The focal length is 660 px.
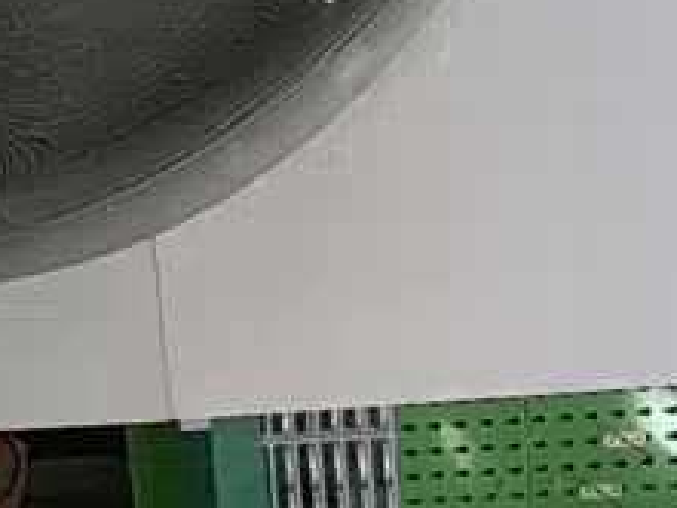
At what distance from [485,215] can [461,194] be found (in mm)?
20

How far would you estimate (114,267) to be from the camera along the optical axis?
0.404 metres

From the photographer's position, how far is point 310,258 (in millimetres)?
415

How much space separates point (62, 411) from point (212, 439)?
100 millimetres

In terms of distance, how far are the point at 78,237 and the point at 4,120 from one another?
0.132ft

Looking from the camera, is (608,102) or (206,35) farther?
(608,102)

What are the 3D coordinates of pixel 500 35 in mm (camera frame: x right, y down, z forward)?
(94, -130, 414)

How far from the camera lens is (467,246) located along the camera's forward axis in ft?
1.388

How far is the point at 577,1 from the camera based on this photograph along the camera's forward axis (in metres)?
0.416

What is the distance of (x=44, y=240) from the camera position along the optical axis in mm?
114

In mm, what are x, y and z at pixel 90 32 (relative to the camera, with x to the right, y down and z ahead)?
(-53, -48, 136)

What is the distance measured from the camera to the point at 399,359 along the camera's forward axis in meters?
0.425

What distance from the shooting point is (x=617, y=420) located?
4.459 ft

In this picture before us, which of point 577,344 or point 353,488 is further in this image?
point 353,488

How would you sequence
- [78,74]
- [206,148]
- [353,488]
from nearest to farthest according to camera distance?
[206,148] < [78,74] < [353,488]

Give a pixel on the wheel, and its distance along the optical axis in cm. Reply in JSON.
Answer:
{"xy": [182, 169], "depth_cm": 11.5}

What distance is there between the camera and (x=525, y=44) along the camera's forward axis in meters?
0.416

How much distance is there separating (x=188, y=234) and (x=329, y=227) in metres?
0.088
